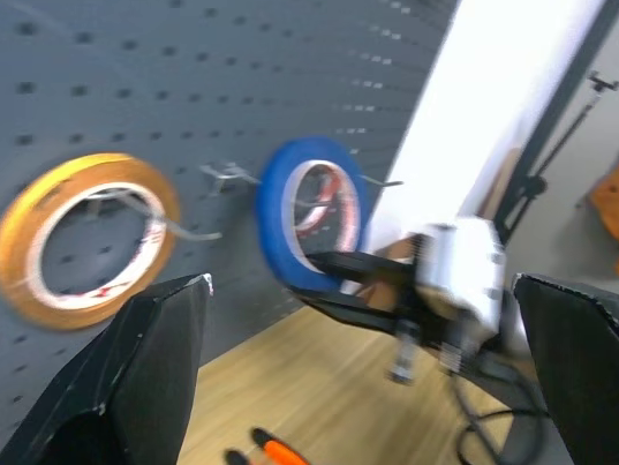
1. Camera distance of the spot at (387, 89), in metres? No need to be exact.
0.46 m
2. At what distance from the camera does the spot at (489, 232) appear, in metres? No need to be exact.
0.22 m
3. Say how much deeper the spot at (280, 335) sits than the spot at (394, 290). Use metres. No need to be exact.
0.25 m
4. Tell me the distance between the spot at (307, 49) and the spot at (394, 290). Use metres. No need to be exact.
0.19 m
